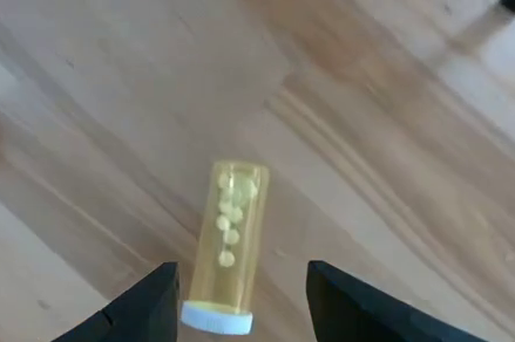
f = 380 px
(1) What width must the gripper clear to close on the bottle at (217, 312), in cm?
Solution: 2.5
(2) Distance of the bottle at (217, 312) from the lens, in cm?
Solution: 14.9
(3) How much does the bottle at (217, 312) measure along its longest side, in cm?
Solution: 7.0
